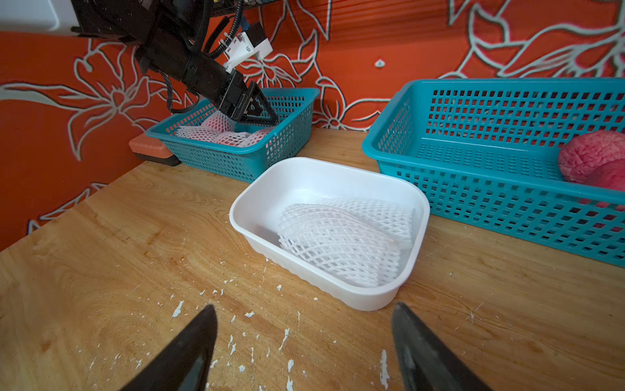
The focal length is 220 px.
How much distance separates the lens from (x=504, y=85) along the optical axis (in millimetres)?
358

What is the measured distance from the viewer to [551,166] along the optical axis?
35.1 cm

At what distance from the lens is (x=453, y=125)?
42.8cm

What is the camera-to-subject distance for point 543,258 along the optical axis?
0.25 meters

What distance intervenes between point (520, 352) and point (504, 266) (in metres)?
0.09

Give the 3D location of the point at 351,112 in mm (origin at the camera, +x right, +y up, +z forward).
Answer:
(119, 191, 574)

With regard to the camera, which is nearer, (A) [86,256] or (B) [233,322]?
(B) [233,322]

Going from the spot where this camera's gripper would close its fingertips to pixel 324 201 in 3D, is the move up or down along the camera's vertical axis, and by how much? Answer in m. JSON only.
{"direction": "up", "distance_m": 0.033}

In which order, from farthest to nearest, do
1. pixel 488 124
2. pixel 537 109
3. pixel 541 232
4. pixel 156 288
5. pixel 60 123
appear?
pixel 60 123, pixel 488 124, pixel 537 109, pixel 156 288, pixel 541 232

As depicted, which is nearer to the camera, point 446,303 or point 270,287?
point 446,303

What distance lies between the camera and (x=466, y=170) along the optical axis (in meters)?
0.23

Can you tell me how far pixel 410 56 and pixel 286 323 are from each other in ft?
1.62

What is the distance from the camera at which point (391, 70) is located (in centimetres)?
47.0

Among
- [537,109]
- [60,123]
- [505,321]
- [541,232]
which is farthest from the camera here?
[60,123]

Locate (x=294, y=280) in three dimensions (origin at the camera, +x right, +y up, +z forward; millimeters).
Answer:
(-16, -111, 291)

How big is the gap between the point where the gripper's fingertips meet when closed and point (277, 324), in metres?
0.19

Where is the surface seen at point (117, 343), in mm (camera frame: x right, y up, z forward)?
(-234, -178, 271)

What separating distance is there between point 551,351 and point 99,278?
578 millimetres

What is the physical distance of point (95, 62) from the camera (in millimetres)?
571

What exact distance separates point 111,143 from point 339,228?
0.72m

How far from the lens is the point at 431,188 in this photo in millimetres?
283

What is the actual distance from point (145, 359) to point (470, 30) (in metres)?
0.65

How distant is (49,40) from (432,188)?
84.5 centimetres

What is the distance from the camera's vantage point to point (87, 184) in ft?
1.96

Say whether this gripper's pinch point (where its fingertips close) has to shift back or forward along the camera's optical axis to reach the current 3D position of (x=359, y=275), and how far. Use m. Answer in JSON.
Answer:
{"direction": "forward", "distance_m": 0.129}

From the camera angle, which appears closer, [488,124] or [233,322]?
[233,322]

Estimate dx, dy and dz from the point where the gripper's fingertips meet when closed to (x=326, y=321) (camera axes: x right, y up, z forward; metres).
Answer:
(0.022, -0.087, 0.152)
